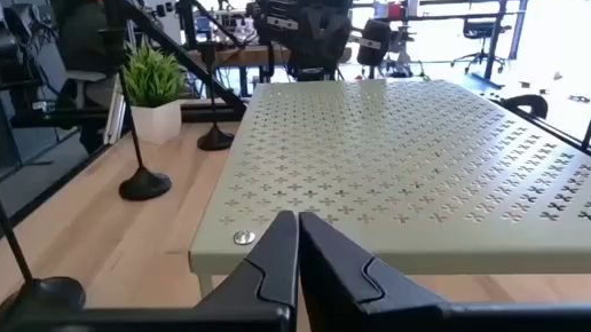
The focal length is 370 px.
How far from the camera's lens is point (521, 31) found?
13.938ft

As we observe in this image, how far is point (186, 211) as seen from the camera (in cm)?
44.2

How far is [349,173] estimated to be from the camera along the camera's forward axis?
0.22 m

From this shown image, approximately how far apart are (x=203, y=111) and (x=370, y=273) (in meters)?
0.74

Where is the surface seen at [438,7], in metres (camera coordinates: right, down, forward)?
(1.541, -1.722, 4.167)

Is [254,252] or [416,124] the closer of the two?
[254,252]

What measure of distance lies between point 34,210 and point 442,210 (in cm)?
48.3

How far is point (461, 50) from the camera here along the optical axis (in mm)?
4367

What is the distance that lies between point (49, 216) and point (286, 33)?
403 mm

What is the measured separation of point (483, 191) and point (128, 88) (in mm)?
573

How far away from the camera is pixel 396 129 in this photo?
28.0 cm

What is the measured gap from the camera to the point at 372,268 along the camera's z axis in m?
0.07

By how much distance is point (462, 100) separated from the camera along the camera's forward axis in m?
0.35

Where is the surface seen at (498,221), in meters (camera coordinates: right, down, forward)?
(0.089, 0.024, 0.170)

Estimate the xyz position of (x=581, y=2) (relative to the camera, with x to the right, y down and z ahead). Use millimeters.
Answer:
(2803, -1604, 3872)

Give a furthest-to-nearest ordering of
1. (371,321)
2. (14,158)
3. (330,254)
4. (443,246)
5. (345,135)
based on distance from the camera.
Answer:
(14,158)
(345,135)
(443,246)
(330,254)
(371,321)

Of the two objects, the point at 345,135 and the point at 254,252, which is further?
the point at 345,135

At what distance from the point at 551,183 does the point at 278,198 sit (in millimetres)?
140

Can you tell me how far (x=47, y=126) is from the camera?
2.542 ft

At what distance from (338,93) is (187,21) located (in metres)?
1.89

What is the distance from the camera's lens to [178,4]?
2121 millimetres

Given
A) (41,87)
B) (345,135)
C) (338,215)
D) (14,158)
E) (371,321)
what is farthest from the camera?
(14,158)

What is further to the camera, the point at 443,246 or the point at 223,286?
the point at 443,246
